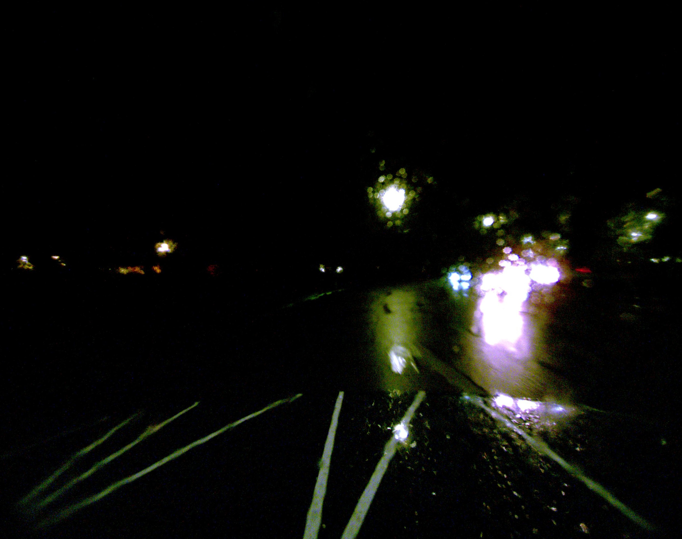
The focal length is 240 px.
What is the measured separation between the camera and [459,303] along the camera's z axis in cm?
1152

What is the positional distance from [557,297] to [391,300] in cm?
881

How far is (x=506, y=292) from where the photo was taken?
15.9 m

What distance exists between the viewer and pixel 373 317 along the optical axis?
27.7 ft

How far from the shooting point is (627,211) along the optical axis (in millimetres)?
16988

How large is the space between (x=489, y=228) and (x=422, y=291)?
38.1 metres

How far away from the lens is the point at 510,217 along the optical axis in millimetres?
20773

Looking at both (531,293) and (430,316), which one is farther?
(531,293)

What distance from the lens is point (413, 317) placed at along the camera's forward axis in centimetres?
828

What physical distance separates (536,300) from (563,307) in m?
2.47

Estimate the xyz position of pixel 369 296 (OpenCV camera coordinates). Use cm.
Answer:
(176, 157, 1568)

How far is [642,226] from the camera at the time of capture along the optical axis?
1632cm

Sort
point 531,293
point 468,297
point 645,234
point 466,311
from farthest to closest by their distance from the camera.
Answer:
point 645,234 → point 531,293 → point 468,297 → point 466,311

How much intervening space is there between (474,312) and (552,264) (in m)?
94.5

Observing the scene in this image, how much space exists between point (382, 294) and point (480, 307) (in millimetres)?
7370

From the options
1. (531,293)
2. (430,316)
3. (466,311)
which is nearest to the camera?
(430,316)

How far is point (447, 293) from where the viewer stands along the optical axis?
16007mm

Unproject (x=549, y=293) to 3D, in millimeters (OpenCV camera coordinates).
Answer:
(12683, 1271, 14679)

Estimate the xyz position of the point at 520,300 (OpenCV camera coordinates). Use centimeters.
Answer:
(853, 136, 1149)

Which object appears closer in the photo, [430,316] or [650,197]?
[430,316]

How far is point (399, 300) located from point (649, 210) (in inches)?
739

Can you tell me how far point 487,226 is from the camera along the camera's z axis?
155ft

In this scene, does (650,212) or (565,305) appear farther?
(650,212)
